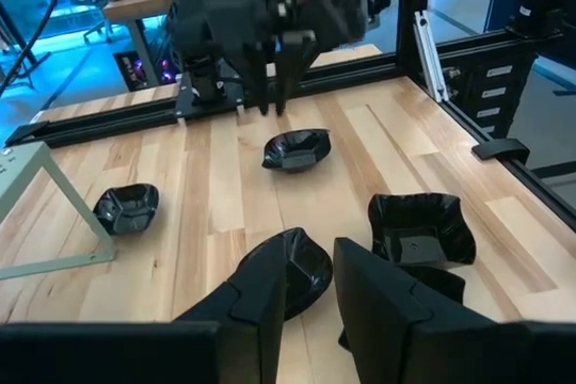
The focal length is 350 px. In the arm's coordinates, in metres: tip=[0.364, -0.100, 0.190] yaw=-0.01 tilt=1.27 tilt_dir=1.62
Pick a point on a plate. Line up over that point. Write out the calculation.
Plate: at (309, 280)
Spot straight below the gripper: below the image
Error right in the image ≈ -0.016 m
Error up in the image ≈ 0.123 m
Image right, in the arm's axes = (cos(yaw), sin(yaw)) = (cos(-0.01), sin(-0.01)) = (1.000, -0.010)
Image up, in the arm's axes = (-sin(yaw), cos(yaw)) = (0.010, 1.000)
Move = error right × image right + error up × image up = -0.016 × (1.000, -0.010) + 0.123 × (0.010, 1.000) = (-0.015, 0.123) m
Target = tip + move = (0.364, -0.100) + (-0.015, 0.123) = (0.349, 0.023) m
Length of the move = √((-0.015)² + 0.123²) = 0.124 m
Lined up before the move (within 0.02 m)? 0.124 ≥ 0.02, so no
